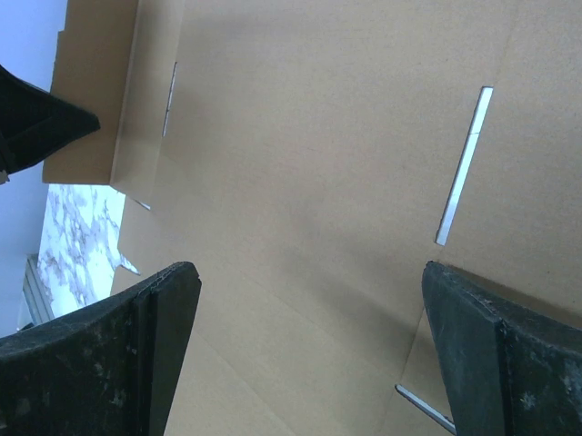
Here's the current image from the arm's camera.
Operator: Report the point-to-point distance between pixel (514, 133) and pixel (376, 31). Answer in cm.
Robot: From pixel (514, 133) to pixel (376, 31) it is 8.1 cm.
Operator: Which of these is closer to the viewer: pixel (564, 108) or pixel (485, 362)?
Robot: Looking at pixel (564, 108) and pixel (485, 362), the camera sits closer to pixel (485, 362).
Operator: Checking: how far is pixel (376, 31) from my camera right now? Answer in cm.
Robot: The distance from the camera to pixel (376, 31) comes out to 17.5 cm.
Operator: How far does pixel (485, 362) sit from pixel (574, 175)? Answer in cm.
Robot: From pixel (574, 175) to pixel (485, 362) it is 6.9 cm.
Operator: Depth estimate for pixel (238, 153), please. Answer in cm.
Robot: The distance from the camera to pixel (238, 153) is 25.0 cm.
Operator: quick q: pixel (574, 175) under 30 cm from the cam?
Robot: yes
